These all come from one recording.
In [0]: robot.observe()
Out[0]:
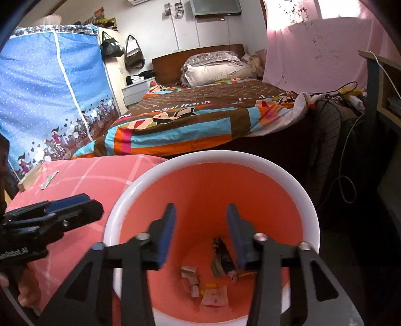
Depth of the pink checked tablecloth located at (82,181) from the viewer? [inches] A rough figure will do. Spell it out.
nine inches

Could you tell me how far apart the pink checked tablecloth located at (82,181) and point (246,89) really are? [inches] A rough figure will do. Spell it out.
forty-seven inches

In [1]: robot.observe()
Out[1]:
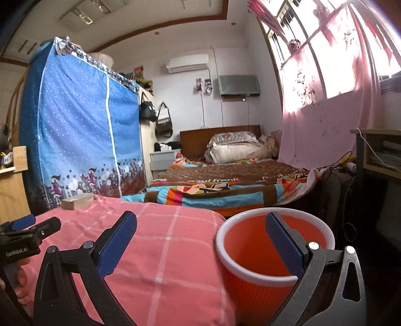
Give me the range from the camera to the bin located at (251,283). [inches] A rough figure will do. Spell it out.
seven inches

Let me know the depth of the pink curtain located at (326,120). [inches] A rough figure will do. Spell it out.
thirty-four inches

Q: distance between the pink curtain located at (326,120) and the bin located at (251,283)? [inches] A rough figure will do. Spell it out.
fifty-one inches

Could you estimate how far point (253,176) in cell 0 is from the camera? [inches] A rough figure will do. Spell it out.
nine inches

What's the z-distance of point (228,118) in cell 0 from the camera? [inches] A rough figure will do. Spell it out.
twenty-one inches

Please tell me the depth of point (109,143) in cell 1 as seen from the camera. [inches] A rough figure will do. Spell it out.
forty-eight inches

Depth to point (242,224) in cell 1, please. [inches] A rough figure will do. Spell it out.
fifteen inches

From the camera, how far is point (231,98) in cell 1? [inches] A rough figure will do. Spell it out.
one hundred inches

